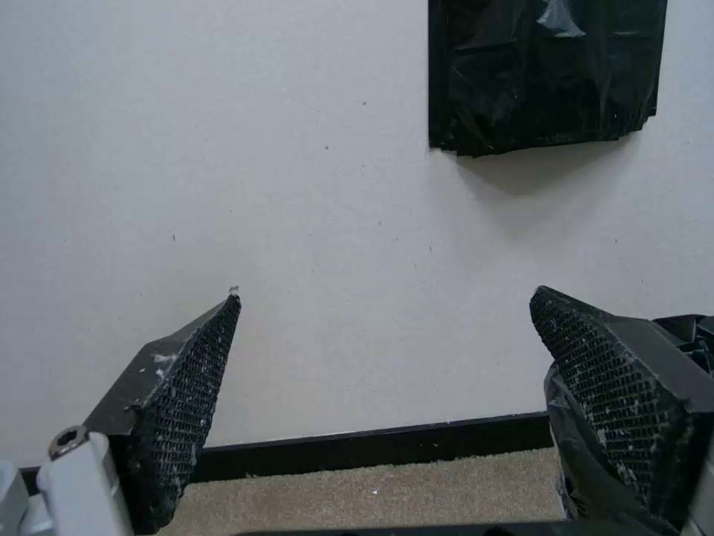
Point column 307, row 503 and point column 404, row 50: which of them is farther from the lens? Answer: Point column 307, row 503
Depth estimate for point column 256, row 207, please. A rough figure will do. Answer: 565 mm
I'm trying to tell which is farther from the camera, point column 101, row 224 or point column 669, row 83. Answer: Point column 101, row 224
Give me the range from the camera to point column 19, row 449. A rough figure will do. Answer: 681 mm
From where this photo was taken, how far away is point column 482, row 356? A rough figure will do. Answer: 603 mm
